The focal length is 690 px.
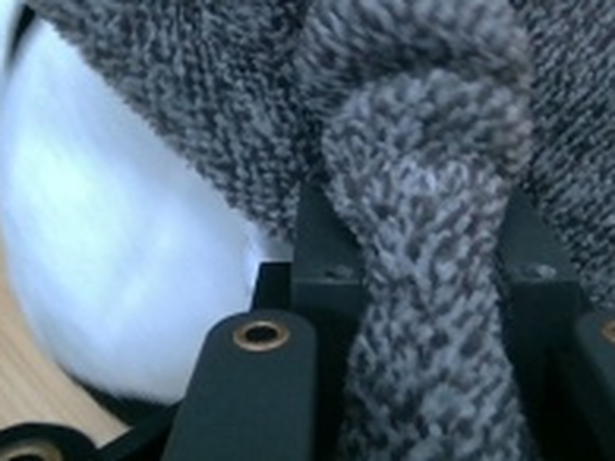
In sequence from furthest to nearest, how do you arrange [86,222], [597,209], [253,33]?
1. [86,222]
2. [597,209]
3. [253,33]

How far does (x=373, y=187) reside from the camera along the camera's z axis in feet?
0.264

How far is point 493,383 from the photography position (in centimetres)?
7.1

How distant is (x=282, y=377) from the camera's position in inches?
2.61

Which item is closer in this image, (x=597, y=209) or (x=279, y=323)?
(x=279, y=323)

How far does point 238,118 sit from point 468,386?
0.157 ft

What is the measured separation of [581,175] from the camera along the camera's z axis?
112mm

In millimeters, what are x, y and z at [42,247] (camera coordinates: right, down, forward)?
(-56, 3, 151)

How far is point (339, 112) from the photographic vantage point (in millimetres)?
87

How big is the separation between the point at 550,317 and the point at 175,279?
0.075 metres

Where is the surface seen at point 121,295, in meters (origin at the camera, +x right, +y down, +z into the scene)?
(-0.037, 0.013, 0.142)

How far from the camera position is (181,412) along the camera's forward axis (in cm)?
6.2

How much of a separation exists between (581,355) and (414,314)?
1.7cm

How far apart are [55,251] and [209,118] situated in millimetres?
70

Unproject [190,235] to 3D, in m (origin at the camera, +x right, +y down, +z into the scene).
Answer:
(-0.021, 0.001, 0.128)

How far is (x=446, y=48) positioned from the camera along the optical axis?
0.080 metres

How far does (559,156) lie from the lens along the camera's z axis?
0.113m

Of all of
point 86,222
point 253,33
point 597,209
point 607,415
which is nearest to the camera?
point 607,415

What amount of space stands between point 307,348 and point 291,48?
4.2 cm

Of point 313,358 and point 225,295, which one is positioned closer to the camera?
point 313,358

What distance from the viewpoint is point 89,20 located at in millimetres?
90

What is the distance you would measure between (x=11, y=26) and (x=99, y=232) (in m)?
0.080

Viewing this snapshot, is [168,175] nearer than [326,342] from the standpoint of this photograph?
No
